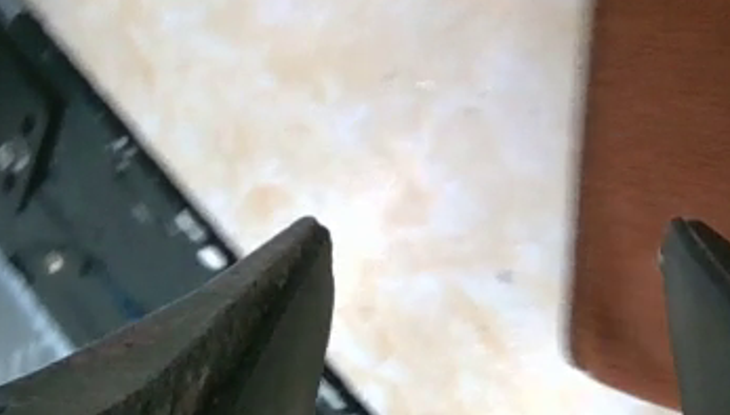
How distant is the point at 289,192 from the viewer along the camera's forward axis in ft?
1.086

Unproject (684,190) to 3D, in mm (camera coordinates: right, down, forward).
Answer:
(82, -4, 224)

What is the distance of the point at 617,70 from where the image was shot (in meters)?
0.227

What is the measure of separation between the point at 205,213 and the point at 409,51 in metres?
0.127

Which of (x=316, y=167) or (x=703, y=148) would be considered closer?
(x=703, y=148)

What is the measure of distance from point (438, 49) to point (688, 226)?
14.9cm

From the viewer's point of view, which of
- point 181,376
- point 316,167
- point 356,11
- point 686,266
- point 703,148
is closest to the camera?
point 181,376

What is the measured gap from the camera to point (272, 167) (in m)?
0.333

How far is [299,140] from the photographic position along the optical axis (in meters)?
0.320

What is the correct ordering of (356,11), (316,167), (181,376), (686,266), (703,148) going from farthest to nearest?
(316,167) > (356,11) > (703,148) > (686,266) > (181,376)

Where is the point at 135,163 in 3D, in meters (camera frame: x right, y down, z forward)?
(-0.090, -0.019, 0.388)

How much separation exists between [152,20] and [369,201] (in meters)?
0.118

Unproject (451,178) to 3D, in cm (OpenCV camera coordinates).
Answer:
(2.7, -0.9, 27.9)

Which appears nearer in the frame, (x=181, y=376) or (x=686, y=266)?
(x=181, y=376)

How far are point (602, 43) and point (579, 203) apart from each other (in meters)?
0.046

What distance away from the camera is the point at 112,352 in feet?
0.322

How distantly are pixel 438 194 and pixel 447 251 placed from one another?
0.018 metres

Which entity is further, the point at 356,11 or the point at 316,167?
the point at 316,167

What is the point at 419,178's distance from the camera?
0.945 ft

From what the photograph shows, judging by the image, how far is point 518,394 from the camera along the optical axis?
0.286 m

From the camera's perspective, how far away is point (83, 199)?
41.7 cm

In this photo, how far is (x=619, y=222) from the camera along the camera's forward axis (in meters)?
0.240
